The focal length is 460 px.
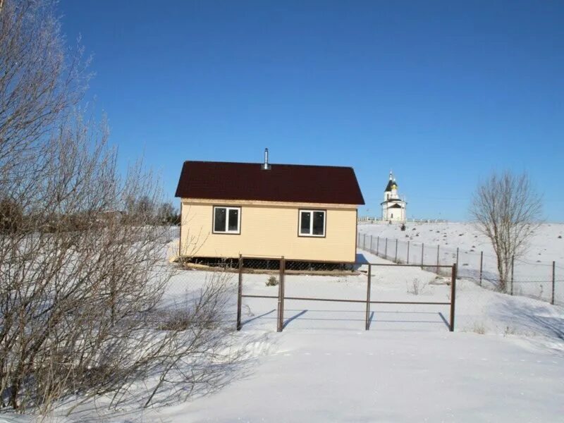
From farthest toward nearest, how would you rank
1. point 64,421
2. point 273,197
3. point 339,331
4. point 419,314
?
point 273,197
point 419,314
point 339,331
point 64,421

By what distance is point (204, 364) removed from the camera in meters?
7.42

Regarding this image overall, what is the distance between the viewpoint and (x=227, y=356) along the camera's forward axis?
755 centimetres

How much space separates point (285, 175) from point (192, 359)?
49.4ft

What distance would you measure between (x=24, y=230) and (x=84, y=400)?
2004mm

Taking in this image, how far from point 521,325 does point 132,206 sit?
9.69m

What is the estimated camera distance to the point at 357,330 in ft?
32.0

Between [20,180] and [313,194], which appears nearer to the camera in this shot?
[20,180]

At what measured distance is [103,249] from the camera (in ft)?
17.3

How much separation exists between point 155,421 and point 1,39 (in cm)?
462

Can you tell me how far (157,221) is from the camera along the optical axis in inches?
240

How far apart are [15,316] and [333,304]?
9291 millimetres

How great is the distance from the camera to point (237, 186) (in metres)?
20.6

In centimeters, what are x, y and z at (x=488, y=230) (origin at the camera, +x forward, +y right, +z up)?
(1877, 839, -79)

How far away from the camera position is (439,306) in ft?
43.4

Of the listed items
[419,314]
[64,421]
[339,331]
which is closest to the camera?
[64,421]

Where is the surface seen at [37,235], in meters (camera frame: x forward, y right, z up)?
(5.09, -2.70, -0.27)

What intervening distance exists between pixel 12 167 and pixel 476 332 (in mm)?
9114

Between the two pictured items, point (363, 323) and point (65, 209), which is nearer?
point (65, 209)

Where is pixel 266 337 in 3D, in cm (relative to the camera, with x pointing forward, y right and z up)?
(895, -31, -244)

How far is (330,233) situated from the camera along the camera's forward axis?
19828mm

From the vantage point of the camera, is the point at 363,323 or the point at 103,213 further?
the point at 363,323

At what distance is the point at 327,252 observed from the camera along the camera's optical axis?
1980 centimetres
